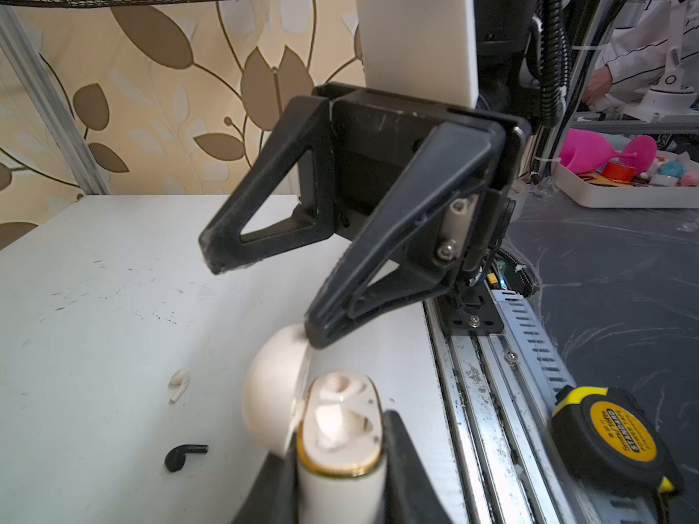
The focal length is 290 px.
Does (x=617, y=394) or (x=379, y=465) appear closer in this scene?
(x=379, y=465)

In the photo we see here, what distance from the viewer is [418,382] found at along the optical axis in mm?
301

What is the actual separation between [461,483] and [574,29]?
2.134ft

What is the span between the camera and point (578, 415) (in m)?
0.234

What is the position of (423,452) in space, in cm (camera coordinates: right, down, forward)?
(6.4, 15.4, 25.4)

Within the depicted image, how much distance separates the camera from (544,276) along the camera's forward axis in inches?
16.29

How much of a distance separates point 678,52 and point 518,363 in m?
1.098

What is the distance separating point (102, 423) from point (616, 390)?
0.465 metres

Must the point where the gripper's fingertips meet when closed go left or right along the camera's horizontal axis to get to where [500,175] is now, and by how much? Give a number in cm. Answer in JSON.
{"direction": "right", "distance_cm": 6.2}

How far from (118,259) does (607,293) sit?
715 mm

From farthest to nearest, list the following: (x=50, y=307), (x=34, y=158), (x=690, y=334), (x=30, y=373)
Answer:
(x=34, y=158) → (x=50, y=307) → (x=690, y=334) → (x=30, y=373)

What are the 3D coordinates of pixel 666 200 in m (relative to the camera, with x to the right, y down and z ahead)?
(0.566, -0.103, 0.536)

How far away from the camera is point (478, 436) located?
0.262 meters

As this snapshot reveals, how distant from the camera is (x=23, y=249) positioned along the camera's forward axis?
0.496 metres

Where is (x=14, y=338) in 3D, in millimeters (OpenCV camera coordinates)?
(-413, 88, 351)

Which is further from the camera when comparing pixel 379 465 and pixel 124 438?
pixel 124 438

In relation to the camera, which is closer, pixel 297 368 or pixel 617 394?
pixel 297 368

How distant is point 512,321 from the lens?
1.166 ft

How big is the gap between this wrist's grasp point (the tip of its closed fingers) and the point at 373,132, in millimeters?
109

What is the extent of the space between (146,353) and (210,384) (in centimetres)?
9.6

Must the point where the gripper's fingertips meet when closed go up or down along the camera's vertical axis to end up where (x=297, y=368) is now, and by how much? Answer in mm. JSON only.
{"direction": "up", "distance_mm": 25}

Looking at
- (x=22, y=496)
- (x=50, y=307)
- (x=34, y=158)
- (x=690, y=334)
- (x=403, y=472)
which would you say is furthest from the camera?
(x=34, y=158)

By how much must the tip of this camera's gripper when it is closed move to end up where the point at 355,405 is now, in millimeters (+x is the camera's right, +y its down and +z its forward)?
(4, -16, -19)

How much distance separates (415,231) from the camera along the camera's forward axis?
0.303 ft

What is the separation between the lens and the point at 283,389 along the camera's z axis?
70 millimetres

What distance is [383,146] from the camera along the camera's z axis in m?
0.127

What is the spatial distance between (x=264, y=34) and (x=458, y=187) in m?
0.594
